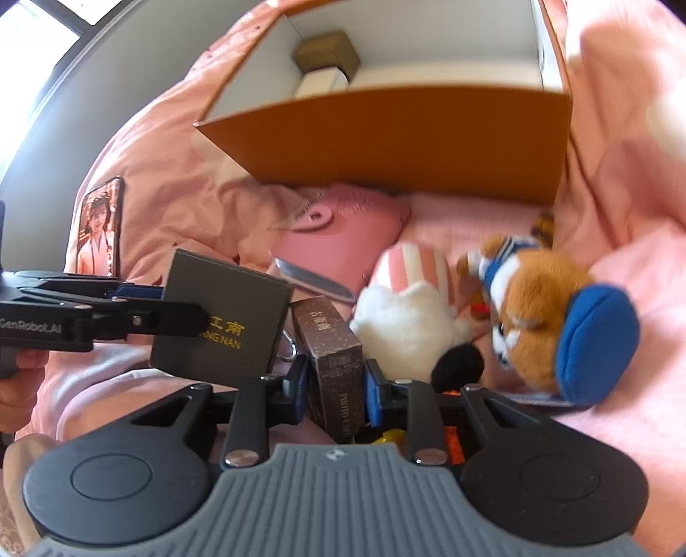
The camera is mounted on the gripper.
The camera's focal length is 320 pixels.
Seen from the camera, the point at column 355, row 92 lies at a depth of 6.5 inches.
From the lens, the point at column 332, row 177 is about 11.0 inches away.
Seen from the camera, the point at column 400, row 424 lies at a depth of 3.6 inches.
